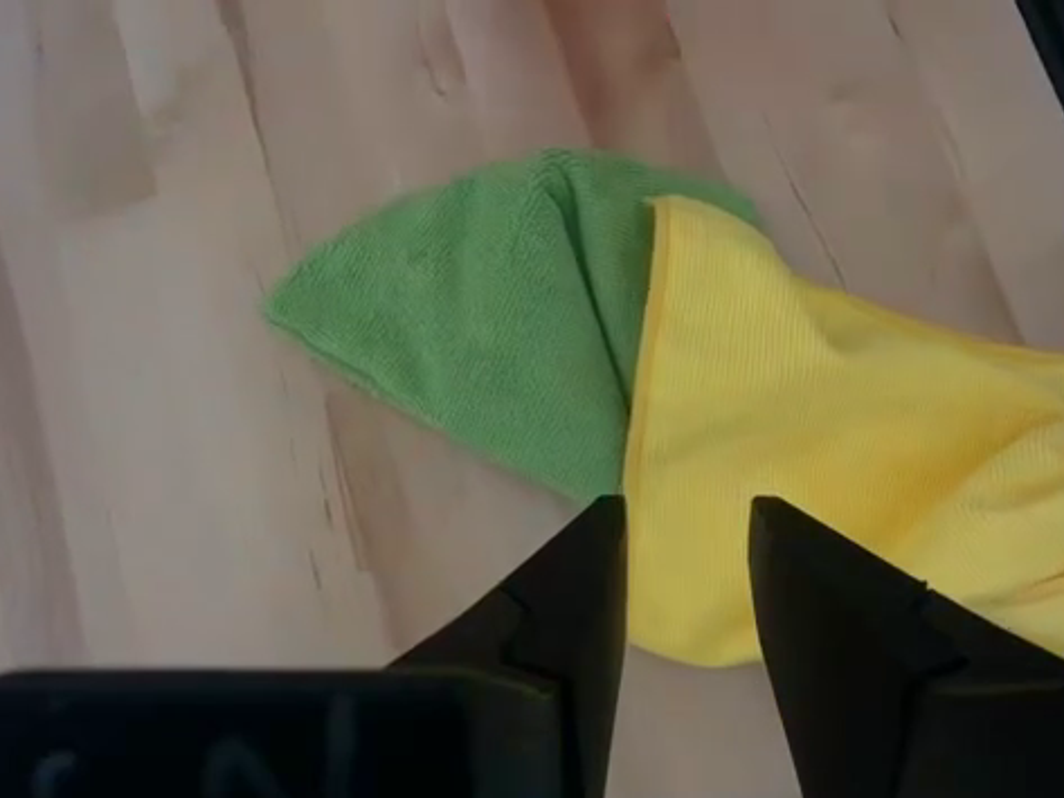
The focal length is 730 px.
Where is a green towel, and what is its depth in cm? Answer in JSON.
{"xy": [473, 315], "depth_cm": 26.9}
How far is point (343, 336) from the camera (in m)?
0.272
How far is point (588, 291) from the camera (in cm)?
27.2
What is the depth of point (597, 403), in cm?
26.9
